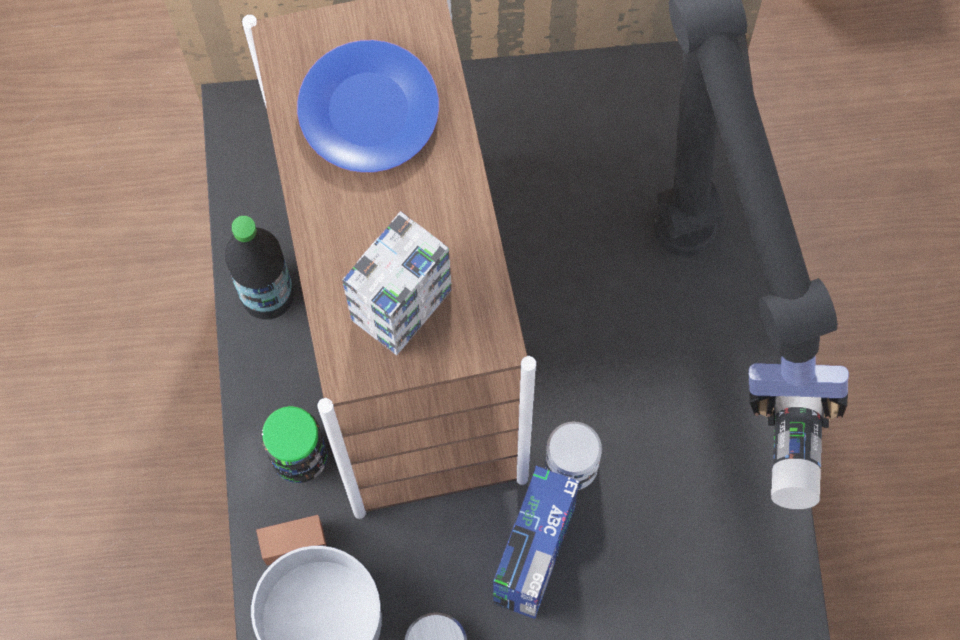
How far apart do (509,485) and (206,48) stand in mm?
747

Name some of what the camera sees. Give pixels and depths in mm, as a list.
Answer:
- box (398,283): 2262 mm
- block (290,537): 2920 mm

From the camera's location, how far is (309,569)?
2.96 meters

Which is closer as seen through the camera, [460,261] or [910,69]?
[460,261]

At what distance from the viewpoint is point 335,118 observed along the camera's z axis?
2.48 m

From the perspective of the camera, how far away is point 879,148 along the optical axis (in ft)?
12.75

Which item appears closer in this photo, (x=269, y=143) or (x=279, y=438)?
(x=279, y=438)

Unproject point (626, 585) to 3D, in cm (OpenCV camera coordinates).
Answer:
(20.0, 36.3, 295.4)

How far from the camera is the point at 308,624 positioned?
2.94m

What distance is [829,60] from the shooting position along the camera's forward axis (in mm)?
3934

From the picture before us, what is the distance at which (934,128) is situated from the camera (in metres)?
3.90

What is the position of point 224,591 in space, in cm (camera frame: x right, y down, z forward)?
(-43.5, 46.2, 367.4)

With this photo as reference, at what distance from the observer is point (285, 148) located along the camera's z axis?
2469 millimetres

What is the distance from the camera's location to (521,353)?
2400mm

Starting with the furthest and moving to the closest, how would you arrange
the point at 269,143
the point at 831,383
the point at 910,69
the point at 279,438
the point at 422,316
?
the point at 910,69, the point at 269,143, the point at 279,438, the point at 831,383, the point at 422,316

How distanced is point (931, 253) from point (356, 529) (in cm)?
135.4

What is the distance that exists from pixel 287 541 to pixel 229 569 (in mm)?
794

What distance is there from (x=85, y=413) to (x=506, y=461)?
3.475ft
